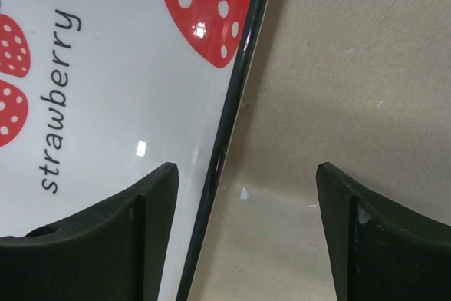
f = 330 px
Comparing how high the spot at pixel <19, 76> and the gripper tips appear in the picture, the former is higher.
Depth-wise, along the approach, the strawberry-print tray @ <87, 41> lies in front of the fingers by 6.4 centimetres.
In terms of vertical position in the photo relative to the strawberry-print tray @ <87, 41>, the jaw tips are further down.
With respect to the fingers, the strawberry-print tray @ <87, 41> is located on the left.
